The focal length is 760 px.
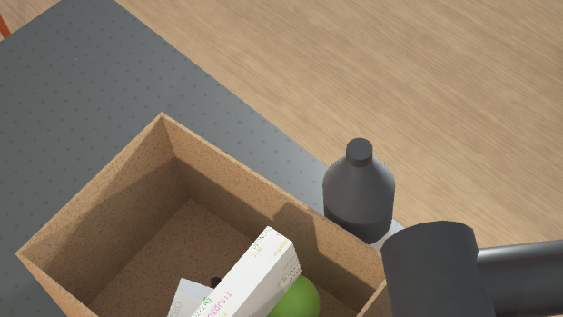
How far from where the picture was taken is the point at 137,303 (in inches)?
43.61

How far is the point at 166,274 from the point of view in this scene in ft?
3.706

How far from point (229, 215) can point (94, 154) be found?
0.910ft

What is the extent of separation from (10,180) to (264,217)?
0.468 metres

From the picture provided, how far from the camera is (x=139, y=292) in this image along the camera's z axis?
111.7 cm

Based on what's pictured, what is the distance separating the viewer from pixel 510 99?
239.8 cm

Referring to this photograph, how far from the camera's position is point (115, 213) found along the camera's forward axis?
104.8 cm

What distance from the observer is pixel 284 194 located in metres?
0.938

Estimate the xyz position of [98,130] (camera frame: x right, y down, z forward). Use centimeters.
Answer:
(-30.8, -4.7, 128.9)

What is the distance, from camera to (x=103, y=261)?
3.561ft

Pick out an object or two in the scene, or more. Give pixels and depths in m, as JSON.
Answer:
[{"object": "box", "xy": [242, 299], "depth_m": 0.866}]

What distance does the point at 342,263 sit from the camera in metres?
0.976

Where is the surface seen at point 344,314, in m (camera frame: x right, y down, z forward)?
(0.089, 0.221, 1.075)

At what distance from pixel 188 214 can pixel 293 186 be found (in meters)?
0.170
